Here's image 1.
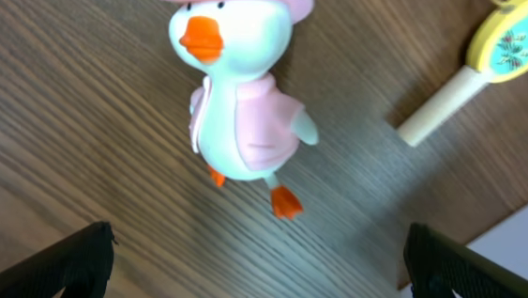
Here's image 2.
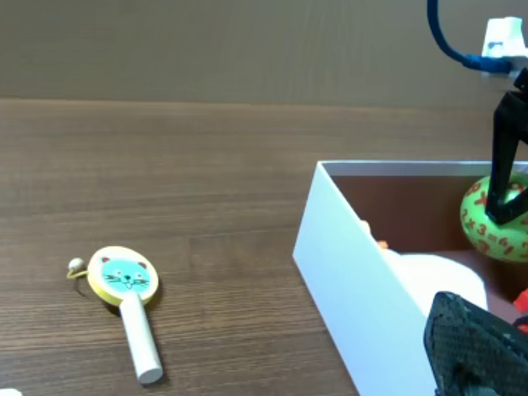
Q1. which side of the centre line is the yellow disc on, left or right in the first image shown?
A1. right

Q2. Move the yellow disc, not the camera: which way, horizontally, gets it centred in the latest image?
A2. right

